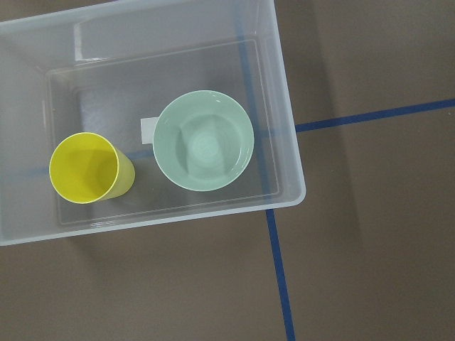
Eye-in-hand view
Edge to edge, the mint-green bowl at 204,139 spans 5in.
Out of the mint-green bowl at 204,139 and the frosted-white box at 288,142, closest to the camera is the frosted-white box.
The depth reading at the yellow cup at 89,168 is 17in.
